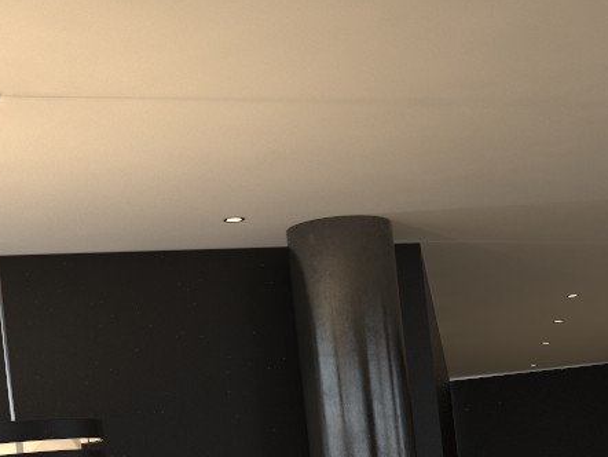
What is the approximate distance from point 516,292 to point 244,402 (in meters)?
3.38

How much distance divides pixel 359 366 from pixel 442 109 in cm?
182

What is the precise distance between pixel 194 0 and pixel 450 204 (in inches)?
113

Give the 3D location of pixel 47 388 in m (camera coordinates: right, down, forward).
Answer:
(-1.30, 0.82, 6.36)

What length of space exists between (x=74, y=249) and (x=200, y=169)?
4.99ft

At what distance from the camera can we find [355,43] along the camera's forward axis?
13.0 feet

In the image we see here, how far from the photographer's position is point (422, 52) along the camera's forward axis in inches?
160

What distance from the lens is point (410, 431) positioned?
20.2 ft

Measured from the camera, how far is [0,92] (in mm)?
4159

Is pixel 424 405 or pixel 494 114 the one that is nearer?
pixel 494 114

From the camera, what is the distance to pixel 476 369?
15.5 m

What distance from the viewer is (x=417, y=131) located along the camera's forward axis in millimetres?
4918

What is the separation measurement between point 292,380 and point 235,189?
4.95ft

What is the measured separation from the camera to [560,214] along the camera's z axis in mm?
6648

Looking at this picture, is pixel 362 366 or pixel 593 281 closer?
pixel 362 366

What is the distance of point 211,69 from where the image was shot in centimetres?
408

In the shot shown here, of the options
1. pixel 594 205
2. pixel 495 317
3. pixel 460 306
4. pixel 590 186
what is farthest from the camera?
pixel 495 317

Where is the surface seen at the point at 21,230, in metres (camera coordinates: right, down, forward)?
(-1.31, 0.03, 5.99)

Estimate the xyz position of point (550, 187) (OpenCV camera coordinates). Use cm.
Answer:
(121, -21, 603)

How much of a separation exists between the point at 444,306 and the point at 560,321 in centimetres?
212

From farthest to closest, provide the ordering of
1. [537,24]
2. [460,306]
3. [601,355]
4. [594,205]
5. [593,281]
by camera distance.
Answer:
[601,355] → [460,306] → [593,281] → [594,205] → [537,24]

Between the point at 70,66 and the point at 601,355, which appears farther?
the point at 601,355

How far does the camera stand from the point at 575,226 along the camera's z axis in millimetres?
7016
